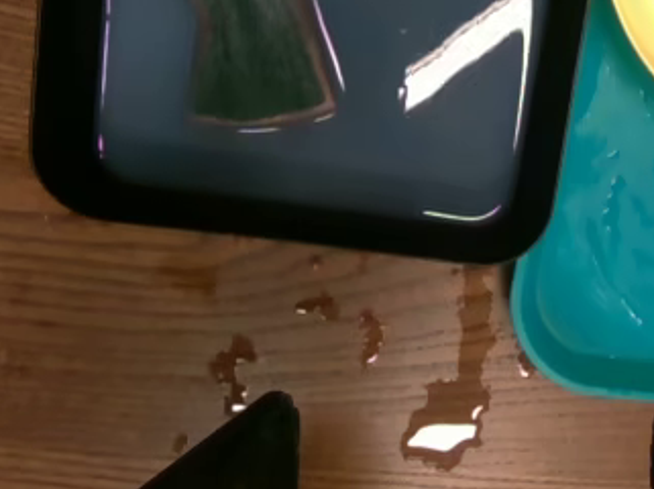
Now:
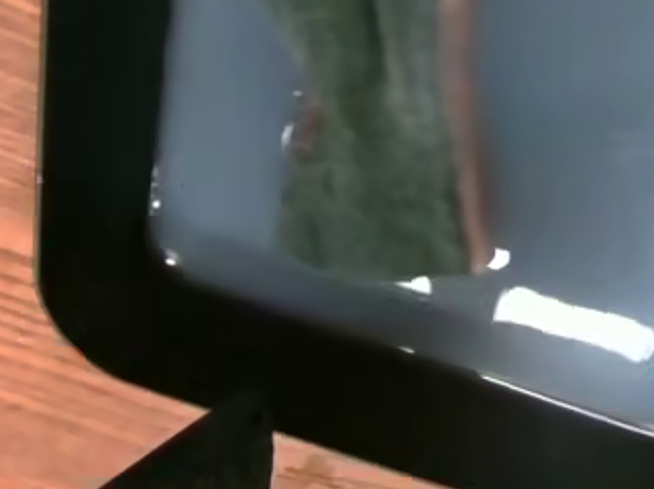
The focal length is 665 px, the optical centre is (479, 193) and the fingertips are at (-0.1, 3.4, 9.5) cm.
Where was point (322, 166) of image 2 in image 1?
[221, 44]
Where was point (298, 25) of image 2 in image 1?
out of view
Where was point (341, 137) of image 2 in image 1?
[231, 16]
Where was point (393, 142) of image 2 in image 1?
[262, 24]
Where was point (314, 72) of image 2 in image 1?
out of view
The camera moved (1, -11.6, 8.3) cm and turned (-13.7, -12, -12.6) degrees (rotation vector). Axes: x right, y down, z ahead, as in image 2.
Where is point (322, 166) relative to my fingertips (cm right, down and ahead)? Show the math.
In image 1: (221, 44)
Lens distortion: small
With the camera's turn undone = (221, 44) rotated by (13.7, 12, 12.6) degrees = (412, -163)
Disparity in y = -163 - 166 = -329 px
Pixels from centre = -163 - 193 = -356 px
Depth = (focal length × move down - pixels from centre × move ahead) / disparity = (665 × (-11.6) - (-356) × 8.3) / (-329) = (-7714 - (-2954.8)) / (-329) = -4759.2 / (-329) = 14.5 cm
Right of the camera = (x - centre x) × depth / focal length = (322 - 479) × 14.5 / 665 = -3.4 cm
Down from the camera = (y - centre y) × depth / focal length = (166 - 193) × 14.5 / 665 = -0.6 cm
Offset = (right, down, depth) - fingertips = (-3.4, -0.6, 14.5) - (-0.1, 3.4, 9.5) = (-3.3, -4.0, 5.0) cm
Between the fingers? no
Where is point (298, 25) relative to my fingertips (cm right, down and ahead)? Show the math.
In image 1: out of view, so can't triangulate
Depth by eye ≈ 13.2 cm
Right of the camera = (x - centre x) × depth / focal length = (298 - 479) × 13.2 / 665 = -3.6 cm
Down from the camera = (y - centre y) × depth / focal length = (25 - 193) × 13.2 / 665 = -3.3 cm
Offset = (right, down, depth) - fingertips = (-3.6, -3.3, 13.2) - (-0.1, 3.4, 9.5) = (-3.5, -6.7, 3.7) cm
Between the fingers? no
